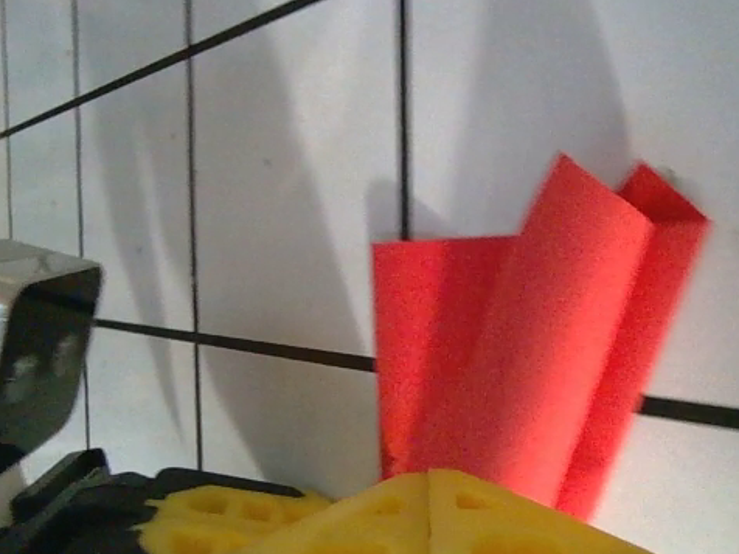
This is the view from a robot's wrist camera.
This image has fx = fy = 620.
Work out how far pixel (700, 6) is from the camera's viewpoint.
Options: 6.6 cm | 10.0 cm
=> 10.0 cm
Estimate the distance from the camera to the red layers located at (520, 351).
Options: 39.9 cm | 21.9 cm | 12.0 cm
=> 12.0 cm
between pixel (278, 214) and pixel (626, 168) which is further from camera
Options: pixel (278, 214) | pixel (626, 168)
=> pixel (278, 214)
